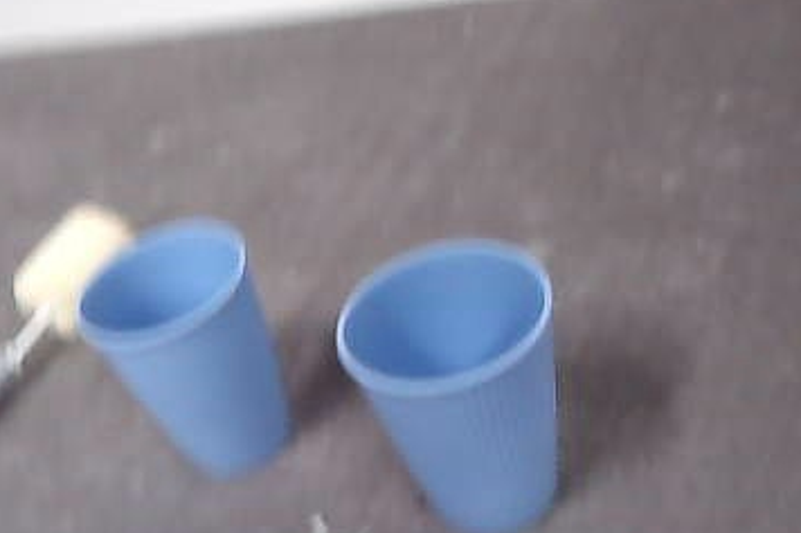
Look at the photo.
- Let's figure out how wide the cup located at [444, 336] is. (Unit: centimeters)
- About 7.1 centimeters across.
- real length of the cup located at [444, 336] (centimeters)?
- around 11.9 centimeters
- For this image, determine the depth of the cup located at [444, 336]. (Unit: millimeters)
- Close to 429 millimeters.
